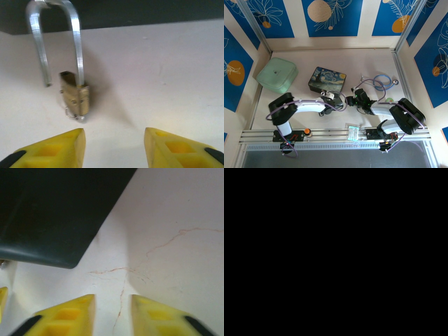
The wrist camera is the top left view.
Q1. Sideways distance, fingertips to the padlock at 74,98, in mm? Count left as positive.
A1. 29

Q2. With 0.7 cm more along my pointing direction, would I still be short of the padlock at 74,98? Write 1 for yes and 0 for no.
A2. 1

